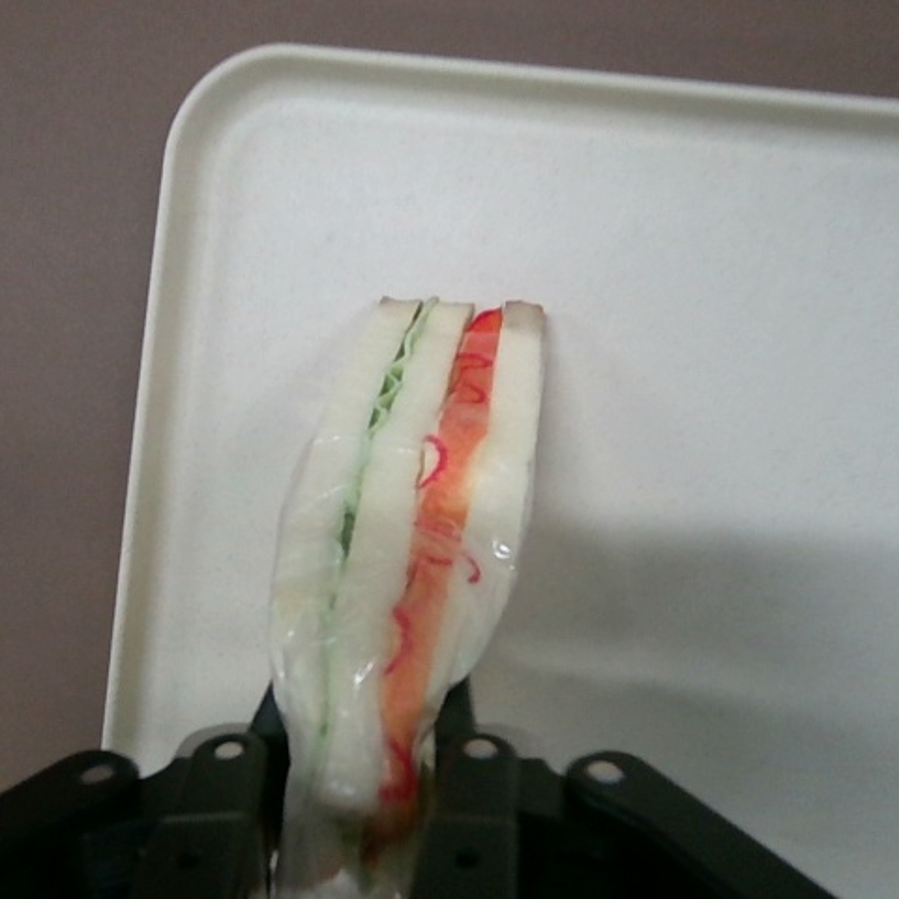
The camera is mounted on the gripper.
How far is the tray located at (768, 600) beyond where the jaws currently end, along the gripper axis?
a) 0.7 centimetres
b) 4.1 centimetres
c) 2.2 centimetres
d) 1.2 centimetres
b
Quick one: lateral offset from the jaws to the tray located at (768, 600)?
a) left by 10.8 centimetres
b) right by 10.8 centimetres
b
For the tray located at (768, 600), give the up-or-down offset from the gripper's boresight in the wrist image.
up by 0.6 centimetres
